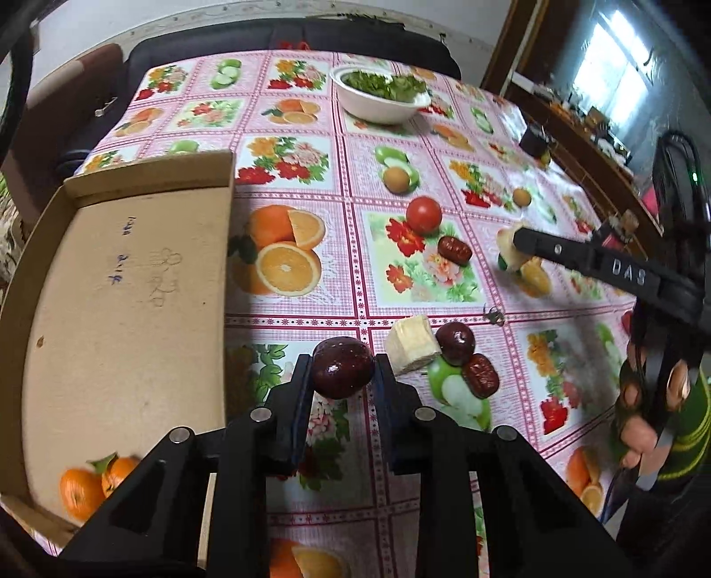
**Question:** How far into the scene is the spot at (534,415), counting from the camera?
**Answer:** 158 mm

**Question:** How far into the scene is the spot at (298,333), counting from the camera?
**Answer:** 170 mm

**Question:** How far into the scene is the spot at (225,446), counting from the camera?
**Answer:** 62 mm

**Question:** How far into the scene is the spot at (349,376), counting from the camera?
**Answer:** 104 mm

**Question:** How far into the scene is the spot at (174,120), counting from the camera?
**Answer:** 278 mm

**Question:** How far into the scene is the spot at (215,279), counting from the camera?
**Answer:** 174 mm

